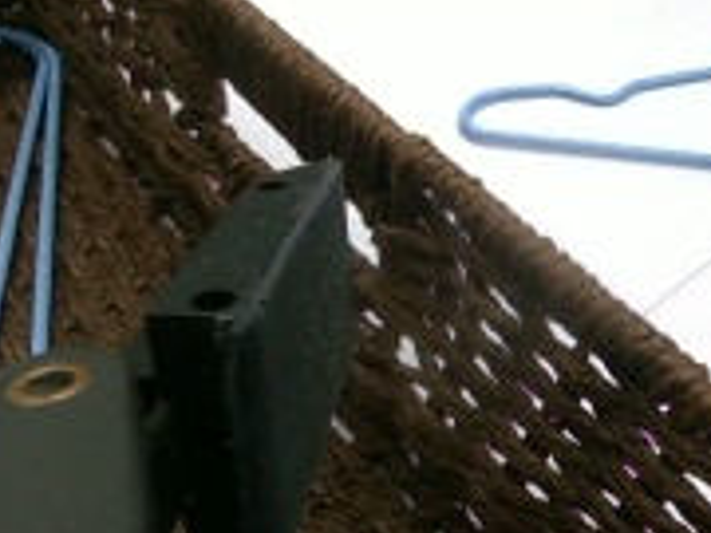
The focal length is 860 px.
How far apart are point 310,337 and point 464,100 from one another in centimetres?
29.3

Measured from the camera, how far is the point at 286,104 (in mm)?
214

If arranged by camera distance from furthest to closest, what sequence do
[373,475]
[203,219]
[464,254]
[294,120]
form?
[203,219], [373,475], [294,120], [464,254]

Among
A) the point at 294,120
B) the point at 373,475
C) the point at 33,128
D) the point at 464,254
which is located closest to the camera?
the point at 464,254

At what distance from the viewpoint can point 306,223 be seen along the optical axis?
0.325ft

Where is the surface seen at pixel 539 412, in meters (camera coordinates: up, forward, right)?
(-0.031, 0.178, 0.039)

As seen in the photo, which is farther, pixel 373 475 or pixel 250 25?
pixel 373 475

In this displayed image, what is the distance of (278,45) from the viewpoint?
8.27 inches

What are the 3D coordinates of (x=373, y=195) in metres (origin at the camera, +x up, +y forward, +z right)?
(0.016, 0.199, 0.005)

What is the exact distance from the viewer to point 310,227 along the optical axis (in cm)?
10.0

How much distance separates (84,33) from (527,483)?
22.1 cm

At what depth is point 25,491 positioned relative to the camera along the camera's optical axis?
0.227 feet

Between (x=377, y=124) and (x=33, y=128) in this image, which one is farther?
(x=33, y=128)

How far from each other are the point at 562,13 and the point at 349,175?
0.264 meters

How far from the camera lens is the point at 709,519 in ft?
0.475

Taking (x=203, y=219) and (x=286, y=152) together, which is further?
(x=286, y=152)

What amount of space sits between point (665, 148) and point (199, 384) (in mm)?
316

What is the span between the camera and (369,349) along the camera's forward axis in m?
0.224

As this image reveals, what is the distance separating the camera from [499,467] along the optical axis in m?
0.195

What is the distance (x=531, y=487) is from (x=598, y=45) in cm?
27.8

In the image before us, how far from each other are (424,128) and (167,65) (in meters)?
0.126

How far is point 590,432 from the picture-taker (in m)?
0.166

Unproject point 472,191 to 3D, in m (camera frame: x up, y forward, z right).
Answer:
(0.015, 0.173, 0.024)
